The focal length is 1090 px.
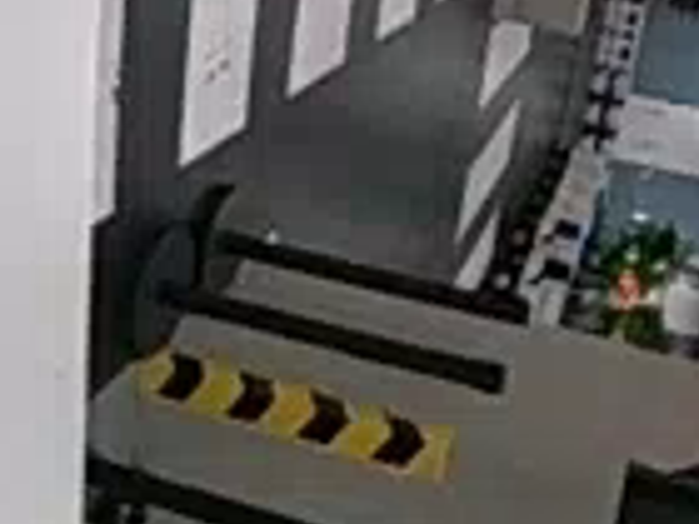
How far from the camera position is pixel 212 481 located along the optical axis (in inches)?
112.00

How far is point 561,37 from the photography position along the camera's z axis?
11.34 meters

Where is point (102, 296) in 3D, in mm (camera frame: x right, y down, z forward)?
(-556, 73, 2478)

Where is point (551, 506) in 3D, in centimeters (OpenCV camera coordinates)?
(47.2, 56.3, 259.1)

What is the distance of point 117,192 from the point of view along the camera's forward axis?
2.41 metres

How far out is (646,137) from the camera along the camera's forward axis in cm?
1546.5

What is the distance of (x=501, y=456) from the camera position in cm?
267.6

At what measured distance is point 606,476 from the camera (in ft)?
8.69

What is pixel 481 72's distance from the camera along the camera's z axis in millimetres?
6773

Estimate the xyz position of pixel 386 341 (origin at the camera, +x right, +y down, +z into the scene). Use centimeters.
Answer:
(8.7, 17.8, 252.9)

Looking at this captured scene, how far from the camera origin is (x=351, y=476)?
273.7cm

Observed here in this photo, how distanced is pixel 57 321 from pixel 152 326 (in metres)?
2.04

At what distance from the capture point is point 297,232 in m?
3.78

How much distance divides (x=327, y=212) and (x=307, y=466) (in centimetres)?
149.9

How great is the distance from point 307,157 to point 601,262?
27.708 feet
